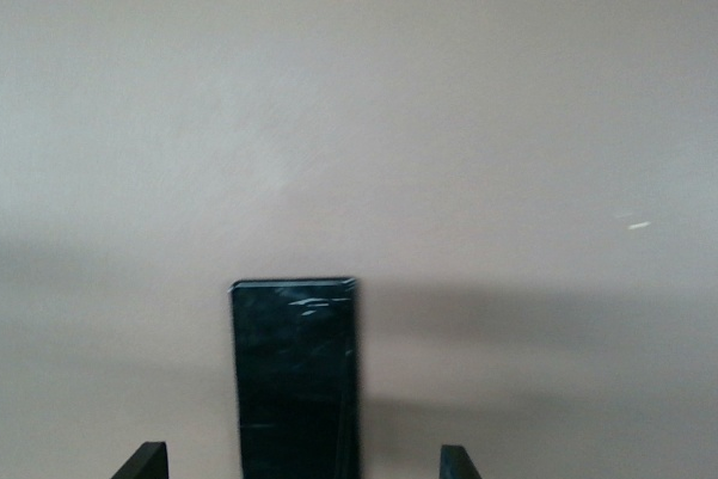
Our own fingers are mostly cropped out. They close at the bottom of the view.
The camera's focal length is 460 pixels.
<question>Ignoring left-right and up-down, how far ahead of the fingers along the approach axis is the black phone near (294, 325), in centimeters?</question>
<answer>10.5 cm</answer>
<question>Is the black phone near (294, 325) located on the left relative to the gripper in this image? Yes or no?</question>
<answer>yes</answer>
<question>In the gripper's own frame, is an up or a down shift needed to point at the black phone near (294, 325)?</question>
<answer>up</answer>
